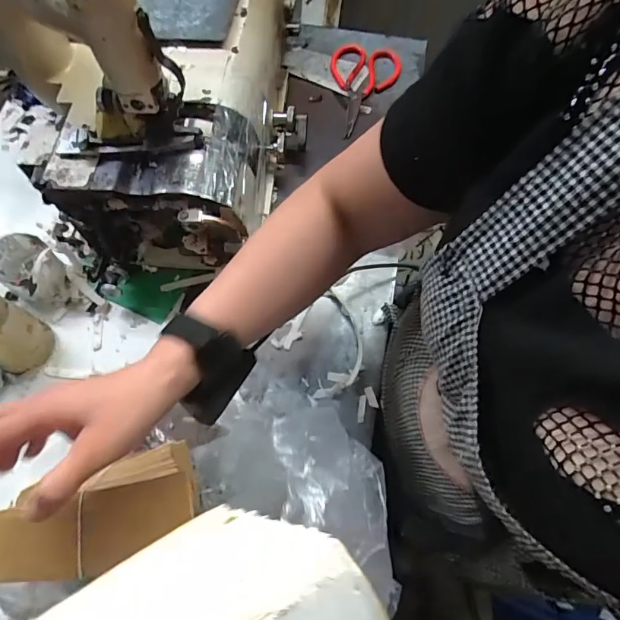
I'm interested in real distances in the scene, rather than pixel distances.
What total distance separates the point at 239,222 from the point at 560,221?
1.090ft

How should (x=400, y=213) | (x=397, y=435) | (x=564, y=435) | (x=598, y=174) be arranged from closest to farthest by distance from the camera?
1. (x=598, y=174)
2. (x=564, y=435)
3. (x=400, y=213)
4. (x=397, y=435)

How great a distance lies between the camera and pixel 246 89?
20.66 inches

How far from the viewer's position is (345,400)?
490mm

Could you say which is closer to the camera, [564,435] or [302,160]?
[564,435]

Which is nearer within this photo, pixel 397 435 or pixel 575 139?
pixel 575 139

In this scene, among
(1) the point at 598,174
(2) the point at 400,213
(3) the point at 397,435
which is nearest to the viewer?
(1) the point at 598,174

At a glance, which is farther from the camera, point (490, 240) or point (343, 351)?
point (343, 351)

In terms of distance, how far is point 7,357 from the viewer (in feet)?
1.533

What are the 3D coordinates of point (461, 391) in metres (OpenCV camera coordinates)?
(0.085, 0.046, 0.253)

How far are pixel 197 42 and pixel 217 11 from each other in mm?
54

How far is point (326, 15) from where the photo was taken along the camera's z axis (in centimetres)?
76.6

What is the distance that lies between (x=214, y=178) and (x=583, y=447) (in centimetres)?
38.8

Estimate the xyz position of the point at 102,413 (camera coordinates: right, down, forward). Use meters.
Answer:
(-0.130, 0.065, 0.274)

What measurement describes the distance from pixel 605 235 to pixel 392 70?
58.5cm

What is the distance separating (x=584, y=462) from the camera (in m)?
0.205

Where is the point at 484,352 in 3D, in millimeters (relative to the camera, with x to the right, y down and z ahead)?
(92, 23, 236)

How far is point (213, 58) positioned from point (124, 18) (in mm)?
191

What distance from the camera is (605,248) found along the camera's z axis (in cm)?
19.6

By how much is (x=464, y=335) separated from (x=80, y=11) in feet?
1.179

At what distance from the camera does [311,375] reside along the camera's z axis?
19.86 inches

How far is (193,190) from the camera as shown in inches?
17.35

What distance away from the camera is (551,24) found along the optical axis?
0.194 meters
